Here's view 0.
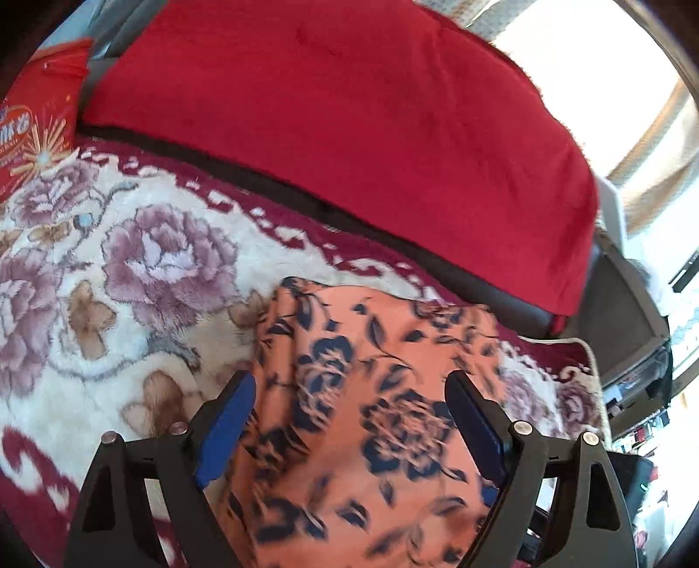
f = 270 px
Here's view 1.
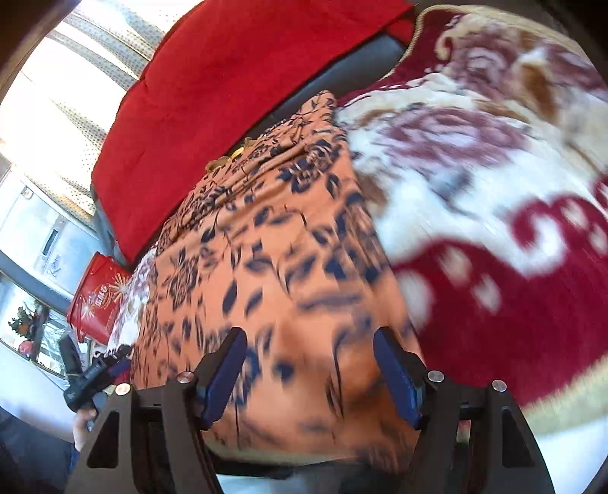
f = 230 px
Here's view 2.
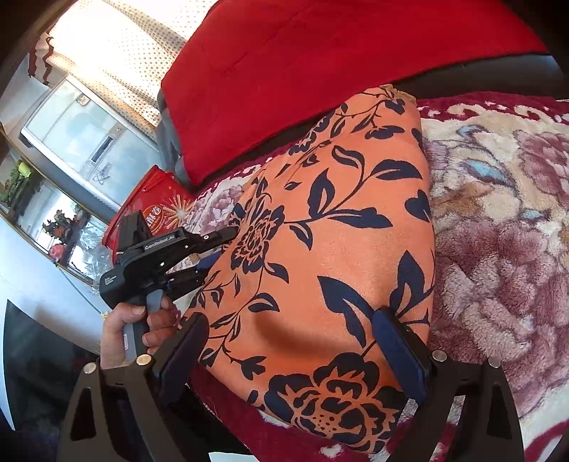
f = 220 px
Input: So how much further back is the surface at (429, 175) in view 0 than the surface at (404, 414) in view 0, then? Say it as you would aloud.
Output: Two hundred twenty-two millimetres
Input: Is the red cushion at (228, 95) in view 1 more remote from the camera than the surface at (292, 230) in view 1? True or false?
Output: True
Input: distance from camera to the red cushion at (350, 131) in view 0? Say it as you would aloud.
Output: Three hundred forty-three millimetres
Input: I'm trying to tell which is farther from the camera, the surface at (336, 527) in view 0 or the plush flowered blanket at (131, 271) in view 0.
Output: The plush flowered blanket at (131, 271) in view 0
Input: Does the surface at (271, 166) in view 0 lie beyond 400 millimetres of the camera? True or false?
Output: False
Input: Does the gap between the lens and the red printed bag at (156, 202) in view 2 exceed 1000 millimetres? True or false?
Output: False
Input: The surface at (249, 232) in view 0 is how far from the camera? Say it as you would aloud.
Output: Two hundred sixty-seven millimetres
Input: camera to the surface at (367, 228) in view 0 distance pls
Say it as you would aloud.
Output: Three hundred ninety-eight millimetres
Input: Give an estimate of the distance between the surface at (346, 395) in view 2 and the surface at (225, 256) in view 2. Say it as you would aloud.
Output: One hundred seventy-seven millimetres
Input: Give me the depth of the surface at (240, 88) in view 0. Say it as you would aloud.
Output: Two hundred eighty-two millimetres
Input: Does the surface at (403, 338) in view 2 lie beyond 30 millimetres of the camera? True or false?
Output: True
